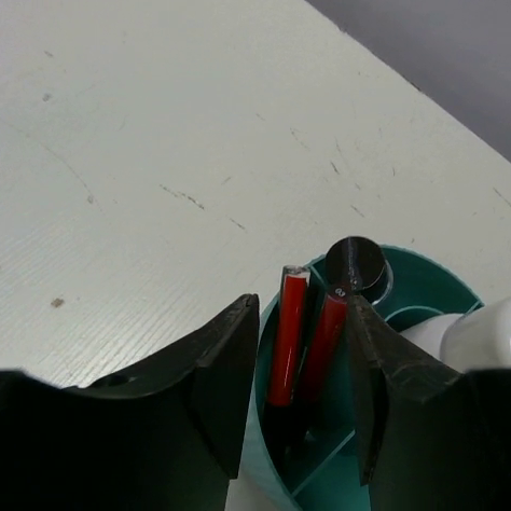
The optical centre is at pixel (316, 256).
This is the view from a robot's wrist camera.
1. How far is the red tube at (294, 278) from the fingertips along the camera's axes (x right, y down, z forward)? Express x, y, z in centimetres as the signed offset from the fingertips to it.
(-0.4, -0.7, 4.4)
